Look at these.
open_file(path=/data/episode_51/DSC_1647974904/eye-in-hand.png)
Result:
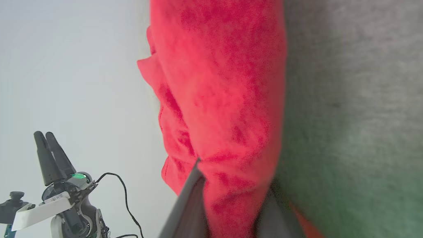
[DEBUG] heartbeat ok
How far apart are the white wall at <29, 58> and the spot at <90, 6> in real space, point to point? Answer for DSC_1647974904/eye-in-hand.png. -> 0.282 m
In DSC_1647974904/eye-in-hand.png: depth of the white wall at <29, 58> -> 0.727 m
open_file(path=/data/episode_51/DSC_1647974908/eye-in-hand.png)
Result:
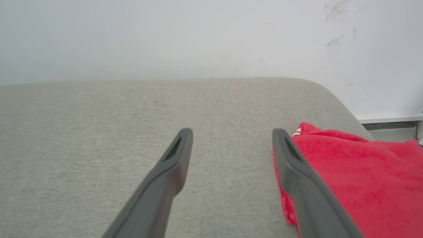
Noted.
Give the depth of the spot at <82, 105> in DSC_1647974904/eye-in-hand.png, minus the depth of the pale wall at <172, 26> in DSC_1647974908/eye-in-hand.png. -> 0.296 m
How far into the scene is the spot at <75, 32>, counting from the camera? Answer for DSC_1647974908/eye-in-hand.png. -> 0.508 m
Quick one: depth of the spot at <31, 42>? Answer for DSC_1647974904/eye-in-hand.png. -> 0.723 m
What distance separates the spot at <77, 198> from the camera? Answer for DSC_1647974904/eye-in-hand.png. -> 0.315 m
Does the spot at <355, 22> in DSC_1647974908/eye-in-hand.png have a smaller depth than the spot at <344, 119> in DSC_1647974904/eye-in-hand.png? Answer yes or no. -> no
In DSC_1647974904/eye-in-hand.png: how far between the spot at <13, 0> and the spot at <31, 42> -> 0.142 m
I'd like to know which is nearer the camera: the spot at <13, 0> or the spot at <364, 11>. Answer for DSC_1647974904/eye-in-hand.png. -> the spot at <364, 11>
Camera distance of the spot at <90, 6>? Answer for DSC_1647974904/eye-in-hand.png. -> 0.783 m
